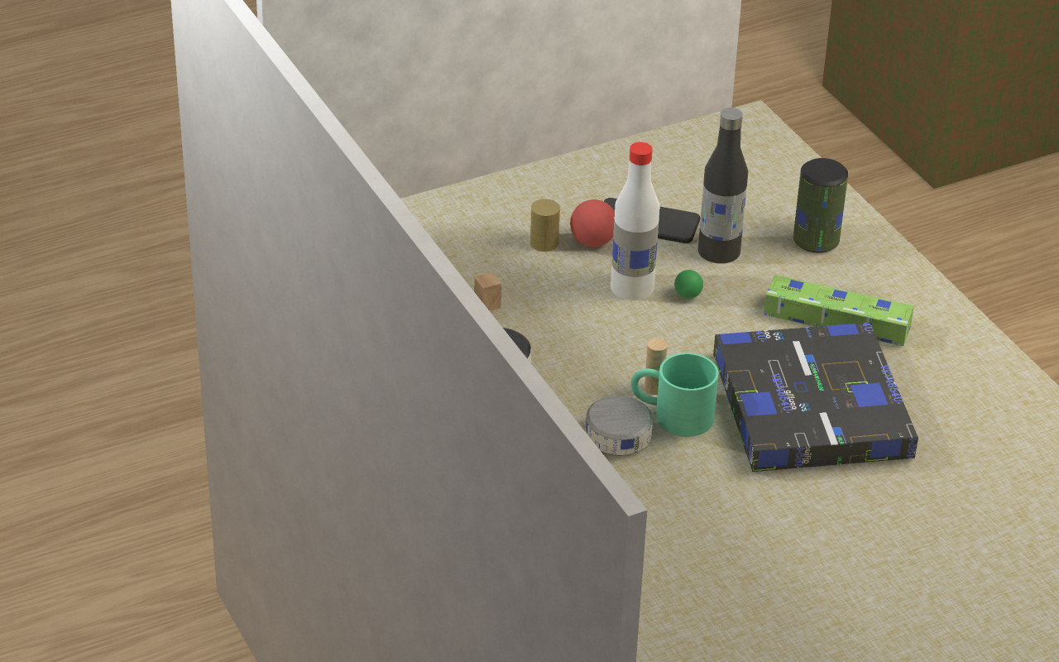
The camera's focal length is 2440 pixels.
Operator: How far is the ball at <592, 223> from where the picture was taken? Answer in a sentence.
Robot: That's 3.39 m.
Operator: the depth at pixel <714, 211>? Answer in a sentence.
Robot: The depth is 3.36 m.
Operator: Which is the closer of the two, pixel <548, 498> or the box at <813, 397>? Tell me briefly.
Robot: Pixel <548, 498>.
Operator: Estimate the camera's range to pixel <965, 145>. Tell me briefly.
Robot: Roughly 4.69 m from the viewpoint.
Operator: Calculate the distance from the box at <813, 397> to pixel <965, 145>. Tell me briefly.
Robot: 1.69 m
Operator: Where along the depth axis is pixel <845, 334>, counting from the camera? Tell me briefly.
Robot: 3.24 m.
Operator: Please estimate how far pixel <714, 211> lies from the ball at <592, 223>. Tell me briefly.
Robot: 0.17 m
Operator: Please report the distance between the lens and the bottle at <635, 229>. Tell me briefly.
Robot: Depth: 3.27 m.
